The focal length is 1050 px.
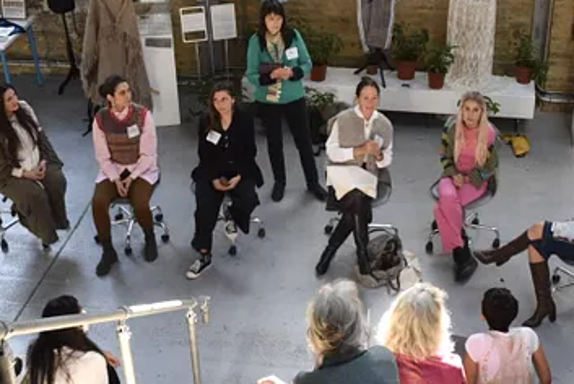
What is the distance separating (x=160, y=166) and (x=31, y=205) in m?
1.51

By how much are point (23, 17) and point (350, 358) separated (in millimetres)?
6854

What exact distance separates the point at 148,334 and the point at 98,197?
1.12 meters

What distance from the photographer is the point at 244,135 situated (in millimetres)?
6930

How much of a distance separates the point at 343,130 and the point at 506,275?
56.4 inches

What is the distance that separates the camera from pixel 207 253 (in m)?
6.98

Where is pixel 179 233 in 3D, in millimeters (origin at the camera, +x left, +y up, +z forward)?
(749, -292, 7403)

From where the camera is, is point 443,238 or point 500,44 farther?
point 500,44

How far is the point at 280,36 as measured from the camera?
299 inches

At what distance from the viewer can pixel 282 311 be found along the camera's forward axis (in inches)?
258

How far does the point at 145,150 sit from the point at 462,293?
2262 millimetres

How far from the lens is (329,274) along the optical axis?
691cm

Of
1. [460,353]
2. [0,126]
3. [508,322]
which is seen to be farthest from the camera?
[0,126]

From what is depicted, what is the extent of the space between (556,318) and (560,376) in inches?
22.7

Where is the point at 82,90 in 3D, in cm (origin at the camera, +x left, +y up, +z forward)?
(184, 91, 964)

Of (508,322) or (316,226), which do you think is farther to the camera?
(316,226)

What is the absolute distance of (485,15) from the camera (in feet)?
27.6

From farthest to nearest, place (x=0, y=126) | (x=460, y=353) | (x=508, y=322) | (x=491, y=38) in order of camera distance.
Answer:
(x=491, y=38), (x=0, y=126), (x=460, y=353), (x=508, y=322)

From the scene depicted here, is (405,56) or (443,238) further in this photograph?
(405,56)

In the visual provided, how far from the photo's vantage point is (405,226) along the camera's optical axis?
7.40 meters

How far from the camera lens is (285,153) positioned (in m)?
8.61

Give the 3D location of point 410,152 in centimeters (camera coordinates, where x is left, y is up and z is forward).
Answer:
(-99, 32, 848)

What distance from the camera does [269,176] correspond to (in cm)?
819
